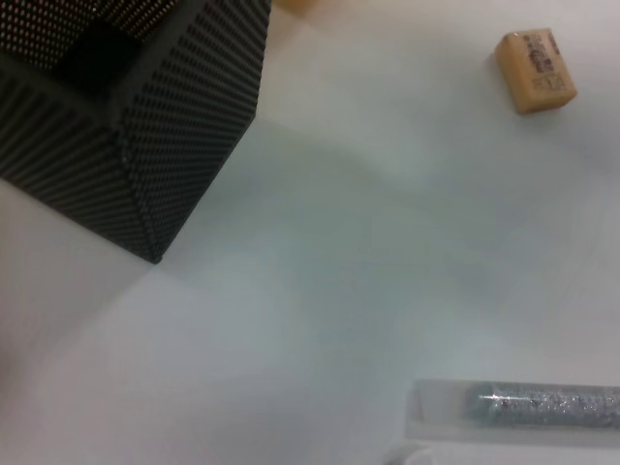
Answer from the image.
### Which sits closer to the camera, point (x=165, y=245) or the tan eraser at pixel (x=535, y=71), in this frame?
Point (x=165, y=245) is the nearer one.

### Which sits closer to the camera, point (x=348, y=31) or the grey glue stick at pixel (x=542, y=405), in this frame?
The grey glue stick at pixel (x=542, y=405) is the nearer one.

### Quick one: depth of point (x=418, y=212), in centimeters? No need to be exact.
Depth: 23 centimeters.

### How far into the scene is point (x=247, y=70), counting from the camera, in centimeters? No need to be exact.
That's 18 centimeters.

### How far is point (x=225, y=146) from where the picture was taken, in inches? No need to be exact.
Roughly 8 inches.

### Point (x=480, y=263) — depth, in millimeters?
I'd say 225 millimeters.

